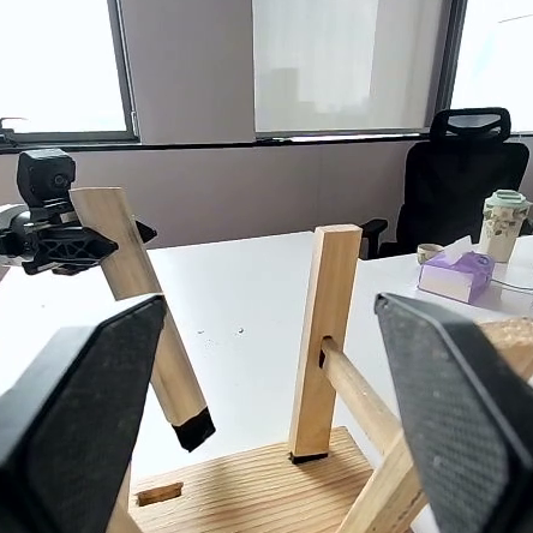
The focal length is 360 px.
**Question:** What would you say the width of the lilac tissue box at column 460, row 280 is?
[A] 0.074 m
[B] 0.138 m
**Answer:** [A] 0.074 m

